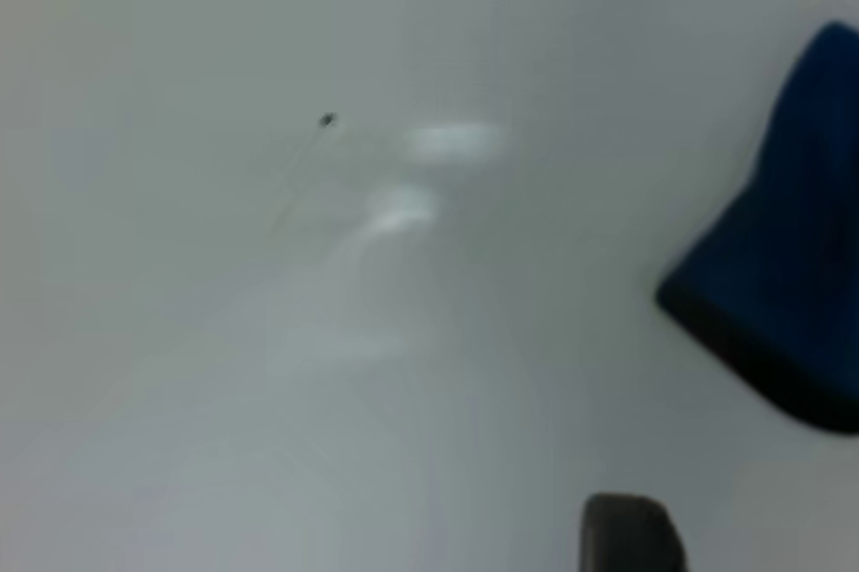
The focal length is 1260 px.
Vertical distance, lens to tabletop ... 17.3 inches
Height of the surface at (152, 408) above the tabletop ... 0.0 inches
